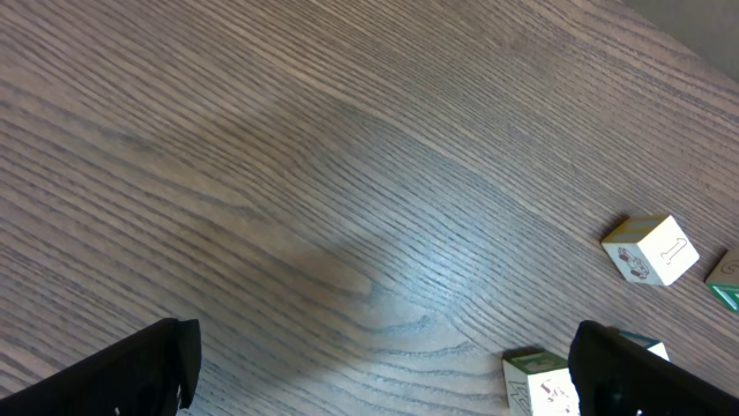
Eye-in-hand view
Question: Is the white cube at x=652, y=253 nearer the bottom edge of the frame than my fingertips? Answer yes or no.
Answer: No.

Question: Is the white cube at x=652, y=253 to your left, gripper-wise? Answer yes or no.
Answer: no

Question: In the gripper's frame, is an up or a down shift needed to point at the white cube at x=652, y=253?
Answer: Down.

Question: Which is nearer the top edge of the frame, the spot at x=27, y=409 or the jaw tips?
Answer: The jaw tips.

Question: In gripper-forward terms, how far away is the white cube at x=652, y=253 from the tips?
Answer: Approx. 11.0 cm.

